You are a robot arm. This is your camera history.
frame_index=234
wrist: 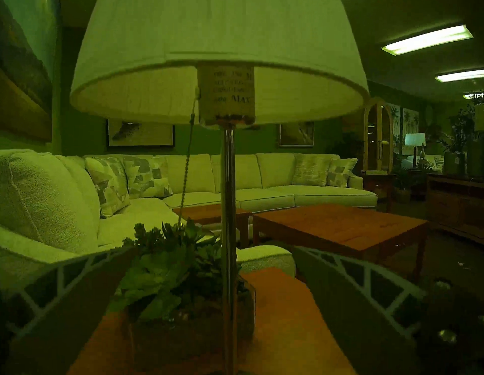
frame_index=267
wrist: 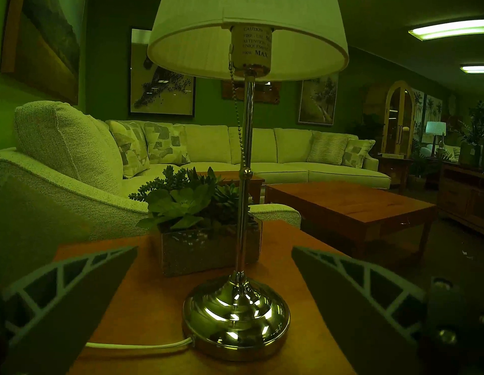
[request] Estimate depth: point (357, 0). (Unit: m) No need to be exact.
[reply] The depth is 2.6 m.
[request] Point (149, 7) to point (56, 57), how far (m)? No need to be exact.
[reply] The distance is about 2.0 m.
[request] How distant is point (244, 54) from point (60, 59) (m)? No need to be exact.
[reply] About 1.5 m, straight-line.
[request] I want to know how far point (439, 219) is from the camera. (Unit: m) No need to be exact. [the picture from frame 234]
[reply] Roughly 2.8 m from the viewpoint.
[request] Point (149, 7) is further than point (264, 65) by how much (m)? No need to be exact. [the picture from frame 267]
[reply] Point (149, 7) is farther by 2.2 m.
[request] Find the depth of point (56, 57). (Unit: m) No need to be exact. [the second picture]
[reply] Around 1.1 m.
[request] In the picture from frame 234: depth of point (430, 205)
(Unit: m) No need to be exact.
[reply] 2.9 m.
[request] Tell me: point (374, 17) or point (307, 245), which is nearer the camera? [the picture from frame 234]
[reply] Point (307, 245).
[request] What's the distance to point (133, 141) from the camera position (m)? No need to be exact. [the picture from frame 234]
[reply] 2.6 m from the camera.
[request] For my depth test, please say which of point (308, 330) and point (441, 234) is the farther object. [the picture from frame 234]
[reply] Point (441, 234) sits farther back.
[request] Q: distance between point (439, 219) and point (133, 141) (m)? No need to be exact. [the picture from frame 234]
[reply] approx 3.7 m
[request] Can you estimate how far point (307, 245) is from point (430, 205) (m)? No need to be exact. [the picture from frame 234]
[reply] approx 2.4 m
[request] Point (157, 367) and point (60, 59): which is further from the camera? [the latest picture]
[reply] Point (60, 59), it's more distant.
